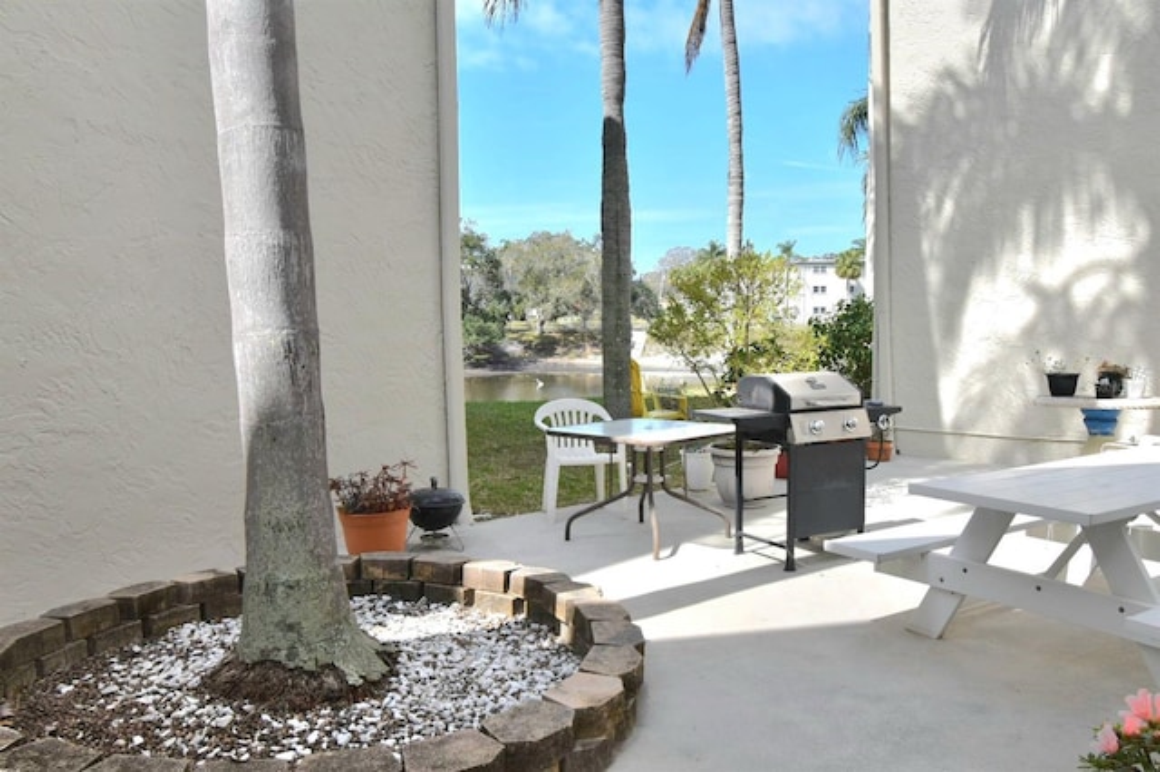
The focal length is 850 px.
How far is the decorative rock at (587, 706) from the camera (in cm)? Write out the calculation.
Endpoints: (544, 697), (625, 697)
Real size ~ 20.2 cm
Size in pixels = 625 - 544 = 81 px
Distance = focal length * real size / size in pixels = 850 * 20.2 / 81 = 212.0 cm
